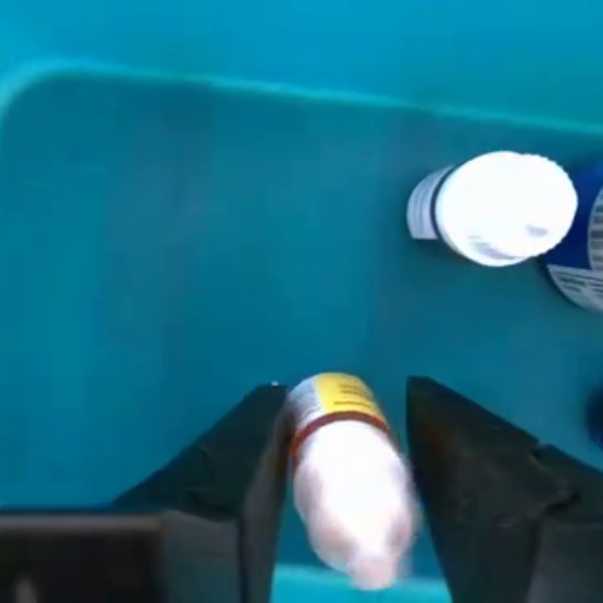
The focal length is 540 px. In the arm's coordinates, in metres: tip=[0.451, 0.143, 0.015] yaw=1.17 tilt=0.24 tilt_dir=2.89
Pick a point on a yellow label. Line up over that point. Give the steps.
Yellow label: at (347, 396)
Going straight down, the gripper lands at: (348, 396)
Error right in the picture ≈ -0.001 m
Error up in the picture ≈ 0.004 m
Picture right, in the arm's axes = (cos(yaw), sin(yaw)) = (cos(1.17), sin(1.17)) = (0.390, 0.921)
Picture up, in the arm's axes = (-sin(yaw), cos(yaw)) = (-0.921, 0.390)
Move = error right * picture right + error up * picture up = -0.001 * (0.390, 0.921) + 0.004 * (-0.921, 0.390) = (-0.004, 0.001) m
Target = tip + move = (0.451, 0.143) + (-0.004, 0.001) = (0.447, 0.144) m
Length of the move = sqrt((-0.004)^2 + 0.001^2) = 0.004 m
Already lined up (within 0.02 m)? 0.004 < 0.02, so yes
